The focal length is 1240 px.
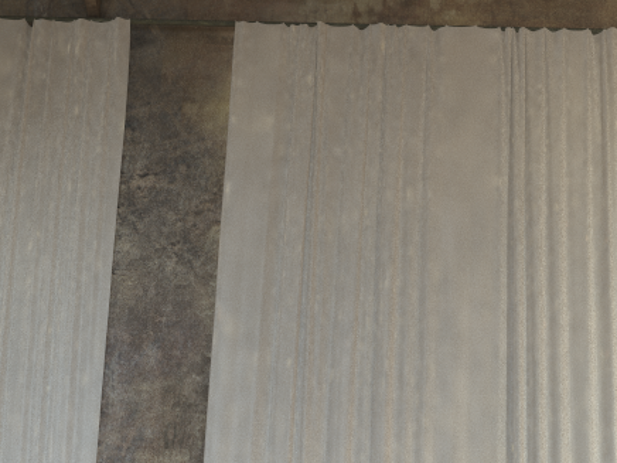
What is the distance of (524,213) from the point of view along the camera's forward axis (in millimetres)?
11594

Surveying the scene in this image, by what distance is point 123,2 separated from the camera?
1265 centimetres

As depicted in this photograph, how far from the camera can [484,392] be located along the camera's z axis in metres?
10.7

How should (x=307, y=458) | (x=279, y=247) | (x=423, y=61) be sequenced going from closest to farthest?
(x=307, y=458) < (x=279, y=247) < (x=423, y=61)

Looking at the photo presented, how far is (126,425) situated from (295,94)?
3.48 metres

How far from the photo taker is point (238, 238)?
11327 millimetres

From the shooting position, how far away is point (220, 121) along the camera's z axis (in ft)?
39.6

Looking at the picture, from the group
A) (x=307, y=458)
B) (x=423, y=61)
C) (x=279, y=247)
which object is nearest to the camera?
(x=307, y=458)

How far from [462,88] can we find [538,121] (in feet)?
2.48

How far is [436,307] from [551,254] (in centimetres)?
113

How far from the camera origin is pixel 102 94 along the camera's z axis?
12.0 meters

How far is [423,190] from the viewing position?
38.2 ft

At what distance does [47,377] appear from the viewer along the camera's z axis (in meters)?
10.7

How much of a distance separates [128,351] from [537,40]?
188 inches

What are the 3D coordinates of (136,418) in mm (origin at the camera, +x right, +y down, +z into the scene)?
(-1479, 1578, 10666)

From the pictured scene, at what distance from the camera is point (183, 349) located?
11.0 m

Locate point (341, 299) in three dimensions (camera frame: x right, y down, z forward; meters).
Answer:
(0.29, 0.59, 11.06)

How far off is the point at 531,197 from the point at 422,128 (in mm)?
1183

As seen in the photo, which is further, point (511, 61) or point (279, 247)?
point (511, 61)

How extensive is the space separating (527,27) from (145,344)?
4.67 metres

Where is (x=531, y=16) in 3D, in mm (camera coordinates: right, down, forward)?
(2067, -1943, 12719)

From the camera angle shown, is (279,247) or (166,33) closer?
(279,247)

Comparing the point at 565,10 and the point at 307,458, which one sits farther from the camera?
the point at 565,10
